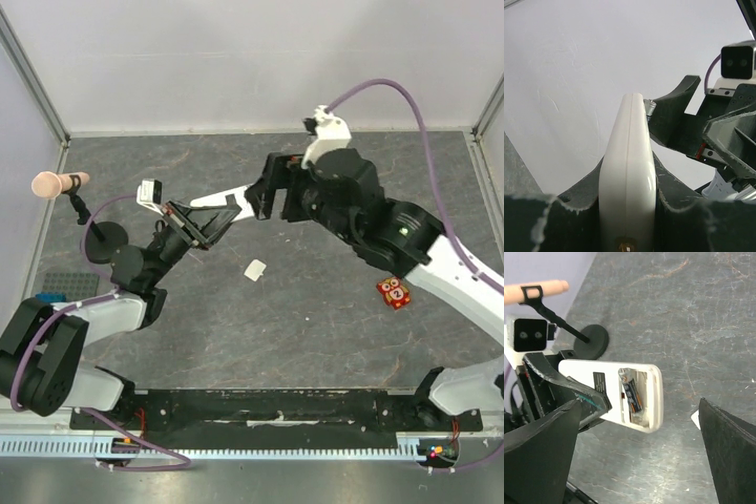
Q: Figure out whether the remote control near (608, 393) lies left or right of the hand.
A: left
Q: How far is it, along the gripper's heading, from the fingertips to the remote control near (608, 393)?
A: 35 millimetres
